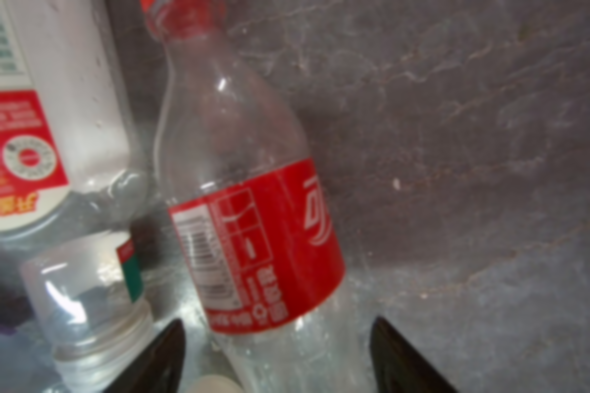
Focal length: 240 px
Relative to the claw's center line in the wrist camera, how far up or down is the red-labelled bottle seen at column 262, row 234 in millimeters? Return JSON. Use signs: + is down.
{"down_mm": -44}
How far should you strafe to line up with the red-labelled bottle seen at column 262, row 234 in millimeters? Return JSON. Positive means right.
{"right_mm": -3}
